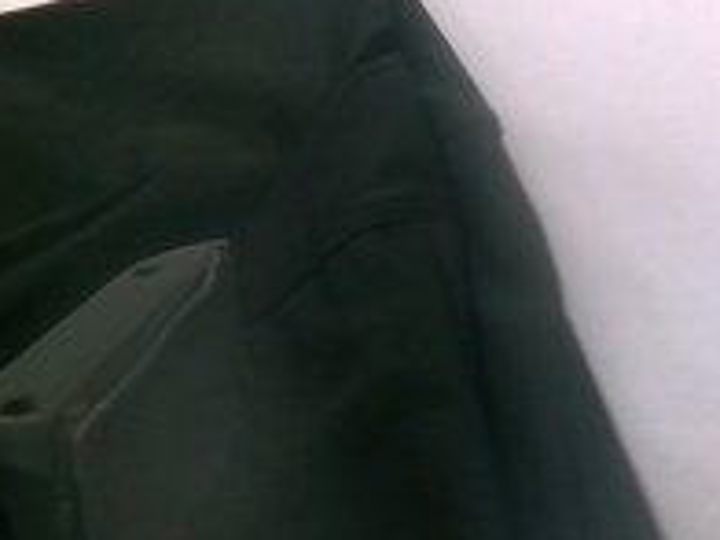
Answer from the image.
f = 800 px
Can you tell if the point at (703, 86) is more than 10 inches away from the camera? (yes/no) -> no
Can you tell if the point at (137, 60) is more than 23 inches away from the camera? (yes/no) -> no
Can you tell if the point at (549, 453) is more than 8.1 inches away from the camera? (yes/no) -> no
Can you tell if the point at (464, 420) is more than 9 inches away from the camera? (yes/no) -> no
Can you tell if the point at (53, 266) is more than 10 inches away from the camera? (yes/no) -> no
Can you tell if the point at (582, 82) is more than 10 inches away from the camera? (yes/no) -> no
